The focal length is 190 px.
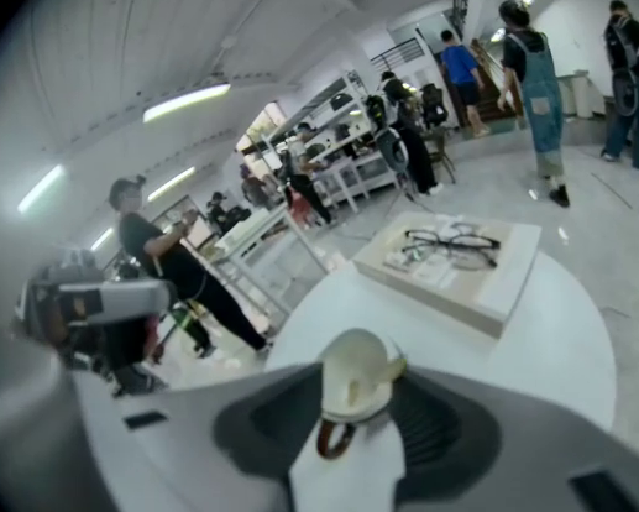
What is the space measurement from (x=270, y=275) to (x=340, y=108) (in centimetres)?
276.1

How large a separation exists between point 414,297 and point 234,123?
5.48m

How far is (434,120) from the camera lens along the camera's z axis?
3.11m

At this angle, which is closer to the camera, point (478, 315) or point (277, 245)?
point (478, 315)

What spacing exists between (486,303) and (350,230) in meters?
2.33

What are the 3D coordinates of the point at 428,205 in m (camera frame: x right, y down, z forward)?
(1.158, -0.572, 1.797)

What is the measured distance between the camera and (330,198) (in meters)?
3.75

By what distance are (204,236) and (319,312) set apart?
6881 mm

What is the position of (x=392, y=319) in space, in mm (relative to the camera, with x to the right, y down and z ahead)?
(99, 88, 234)

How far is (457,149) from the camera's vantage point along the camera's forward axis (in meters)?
2.27

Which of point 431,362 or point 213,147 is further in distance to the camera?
point 213,147

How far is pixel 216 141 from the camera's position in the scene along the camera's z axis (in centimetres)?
410.3

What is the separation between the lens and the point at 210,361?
206.9 cm

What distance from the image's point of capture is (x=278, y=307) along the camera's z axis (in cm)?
129.4

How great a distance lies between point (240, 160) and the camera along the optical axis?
238.49 inches

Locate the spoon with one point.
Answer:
(398, 360)

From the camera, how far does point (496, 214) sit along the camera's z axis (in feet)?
3.64

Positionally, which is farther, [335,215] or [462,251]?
[335,215]
